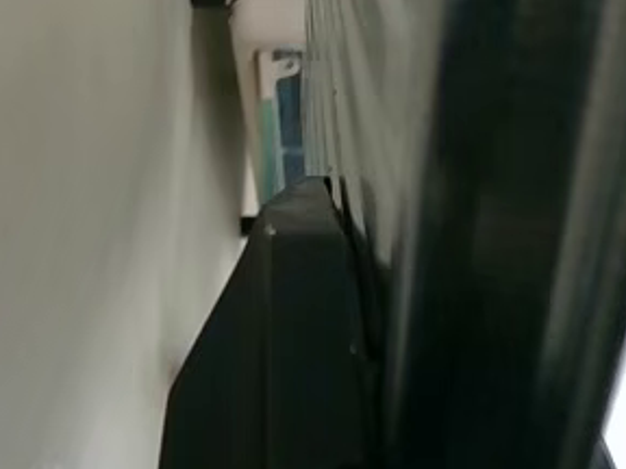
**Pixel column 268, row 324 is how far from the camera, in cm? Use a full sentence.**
In camera coordinates, pixel column 268, row 324 has a depth of 6.8 cm.

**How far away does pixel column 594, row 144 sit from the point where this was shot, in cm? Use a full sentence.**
The distance between the lens and pixel column 594, row 144 is 5.4 cm.

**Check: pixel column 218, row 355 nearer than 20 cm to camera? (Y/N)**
Y.

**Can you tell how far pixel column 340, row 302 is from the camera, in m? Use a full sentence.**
From the viewpoint of this photo, pixel column 340, row 302 is 0.067 m away.

